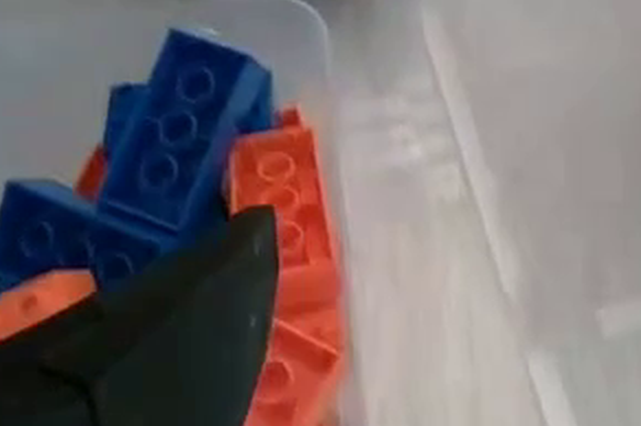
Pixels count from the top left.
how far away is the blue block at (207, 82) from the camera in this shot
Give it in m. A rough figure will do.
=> 0.25 metres
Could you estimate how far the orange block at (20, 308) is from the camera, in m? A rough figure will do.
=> 0.21 metres
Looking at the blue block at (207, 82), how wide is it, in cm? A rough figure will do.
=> 4 centimetres
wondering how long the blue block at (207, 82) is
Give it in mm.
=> 66 millimetres
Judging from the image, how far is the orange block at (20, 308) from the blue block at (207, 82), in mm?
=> 92 millimetres
